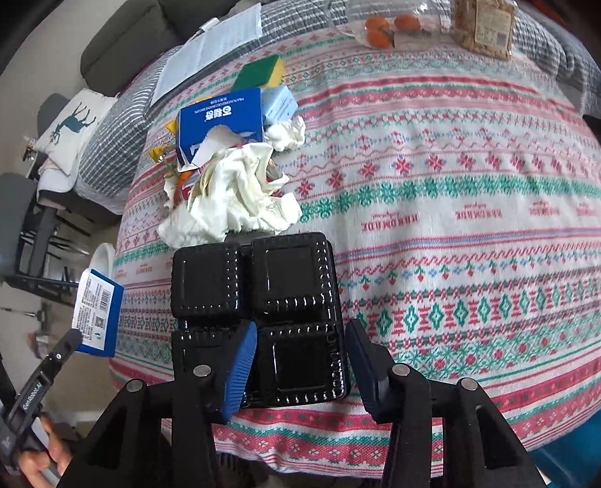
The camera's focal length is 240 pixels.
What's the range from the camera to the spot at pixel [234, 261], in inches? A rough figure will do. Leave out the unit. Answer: 5
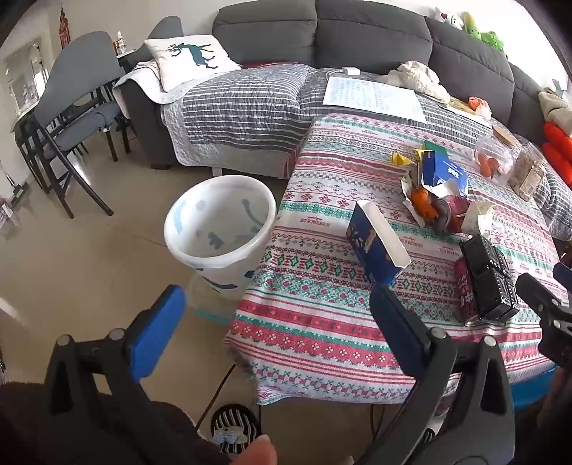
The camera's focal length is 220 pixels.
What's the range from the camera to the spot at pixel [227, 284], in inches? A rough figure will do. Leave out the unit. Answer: 14
